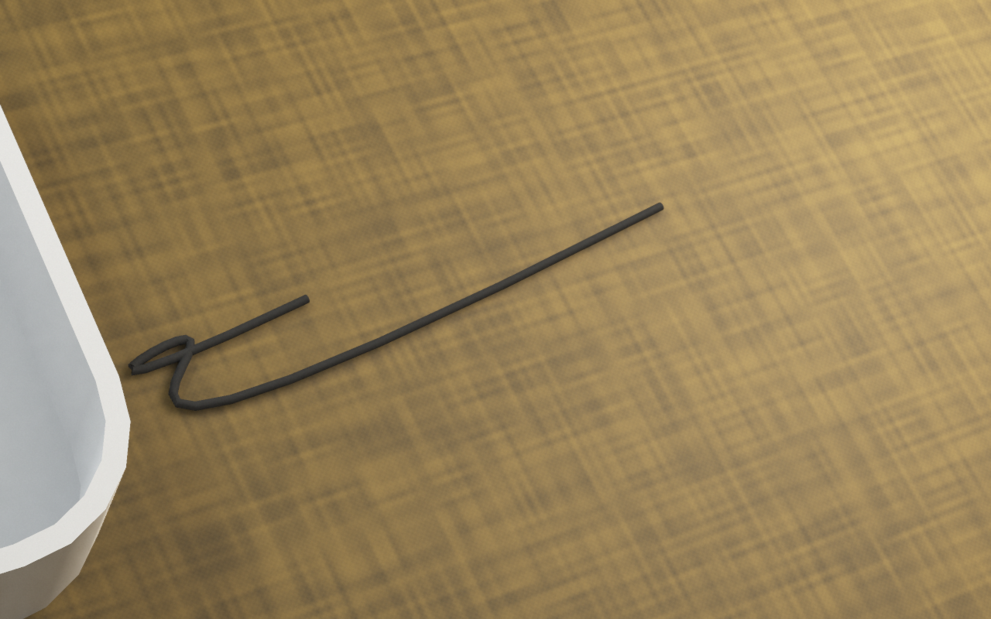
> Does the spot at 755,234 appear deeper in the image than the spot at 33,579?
Yes.
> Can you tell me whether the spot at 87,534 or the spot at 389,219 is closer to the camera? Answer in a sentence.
Between the spot at 87,534 and the spot at 389,219, the one closer to the camera is the spot at 87,534.
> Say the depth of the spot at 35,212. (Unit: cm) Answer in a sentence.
The spot at 35,212 appears at a camera distance of 80.0 centimetres.
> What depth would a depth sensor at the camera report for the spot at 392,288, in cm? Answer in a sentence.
The spot at 392,288 lies at roughly 88.9 centimetres from the camera.
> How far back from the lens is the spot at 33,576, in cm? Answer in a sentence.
Measured from the camera, the spot at 33,576 is 75.4 centimetres away.
